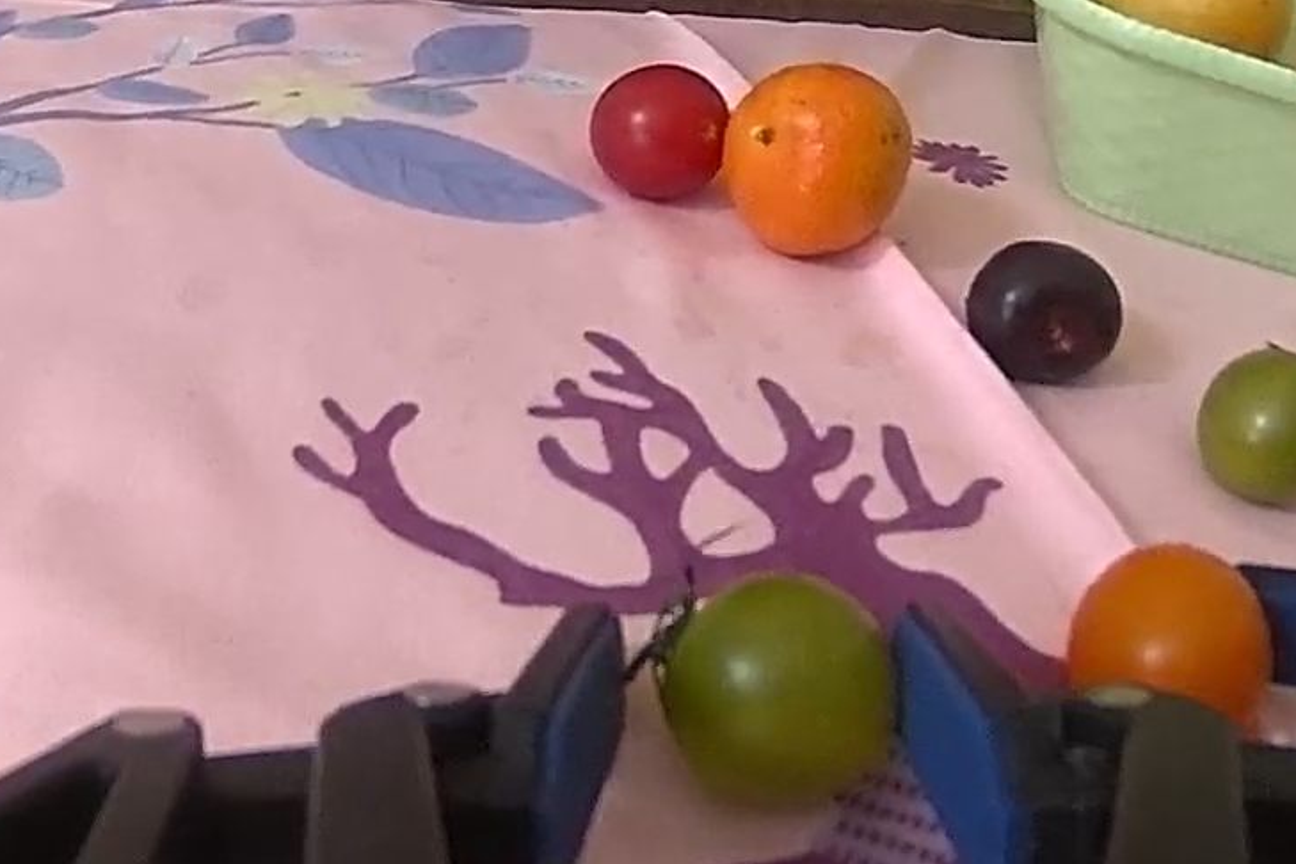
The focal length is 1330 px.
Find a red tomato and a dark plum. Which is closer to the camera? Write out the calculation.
Red tomato: at (658, 132), depth ≈ 27.0 cm
Dark plum: at (1040, 310), depth ≈ 24.1 cm
Compare the depths: 24.1 < 27.0
Closer to the camera: dark plum
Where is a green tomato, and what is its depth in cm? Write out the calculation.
Pixel: (777, 688)
Opposite edges: (742, 579), (818, 805)
Apparent size = √((818 − 742)² + (805 − 579)²) = 238 px
Real size ≈ 2.8 cm
Distance from the camera = focal length × real size / apparent size = 1330 × 2.8 / 238 = 15.6 cm
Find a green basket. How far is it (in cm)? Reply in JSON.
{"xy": [1209, 173], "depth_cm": 30.7}
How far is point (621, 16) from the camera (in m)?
0.38
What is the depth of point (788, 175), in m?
0.26
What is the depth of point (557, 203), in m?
0.27
